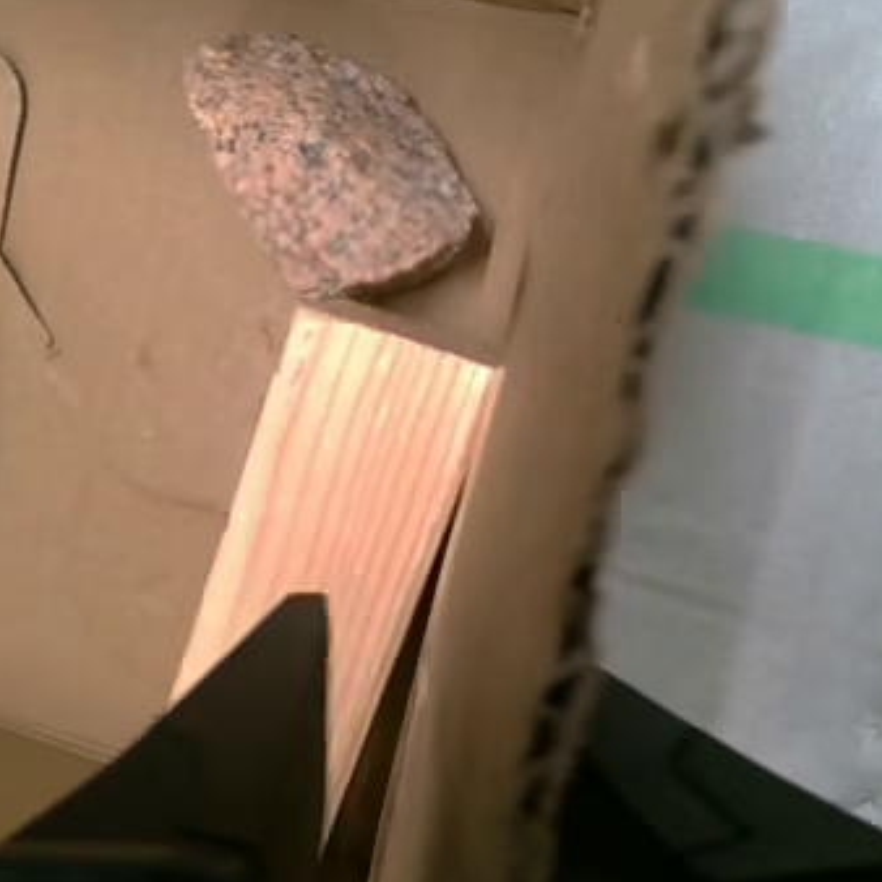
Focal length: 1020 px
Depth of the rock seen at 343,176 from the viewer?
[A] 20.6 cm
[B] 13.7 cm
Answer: A
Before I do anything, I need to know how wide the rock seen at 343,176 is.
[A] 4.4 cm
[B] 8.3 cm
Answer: A
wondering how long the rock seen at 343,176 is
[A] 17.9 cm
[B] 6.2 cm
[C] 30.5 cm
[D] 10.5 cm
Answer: B
